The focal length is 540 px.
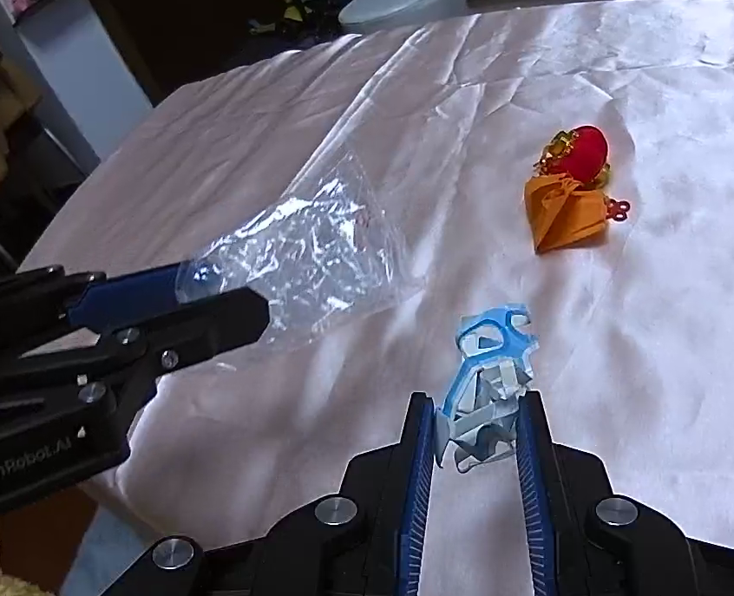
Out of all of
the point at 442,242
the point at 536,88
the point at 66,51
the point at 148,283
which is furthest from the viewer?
the point at 66,51

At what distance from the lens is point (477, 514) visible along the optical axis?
0.187 m

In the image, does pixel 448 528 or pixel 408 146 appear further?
pixel 408 146

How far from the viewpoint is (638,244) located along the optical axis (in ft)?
0.764

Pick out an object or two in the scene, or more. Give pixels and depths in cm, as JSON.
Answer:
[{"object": "red ornament", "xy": [579, 148], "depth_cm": 25.5}, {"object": "orange folded paper", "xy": [570, 212], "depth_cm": 24.8}]

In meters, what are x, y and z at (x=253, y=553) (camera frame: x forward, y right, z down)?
(0.076, -0.019, 0.039)

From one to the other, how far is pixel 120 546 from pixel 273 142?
0.683m

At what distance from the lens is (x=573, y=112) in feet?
1.057

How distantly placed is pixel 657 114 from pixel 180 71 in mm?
2191

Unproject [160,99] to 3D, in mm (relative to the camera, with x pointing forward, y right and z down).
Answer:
(1828, -811, -729)

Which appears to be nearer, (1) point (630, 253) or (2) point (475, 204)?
(1) point (630, 253)

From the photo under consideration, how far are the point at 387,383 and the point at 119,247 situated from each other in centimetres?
34.4

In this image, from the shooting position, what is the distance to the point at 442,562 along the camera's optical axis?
0.180 metres

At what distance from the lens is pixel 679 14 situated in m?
0.365

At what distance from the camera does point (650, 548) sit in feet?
0.204

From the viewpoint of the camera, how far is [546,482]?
84 millimetres

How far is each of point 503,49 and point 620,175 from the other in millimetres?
216

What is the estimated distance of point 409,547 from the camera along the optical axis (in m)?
0.077
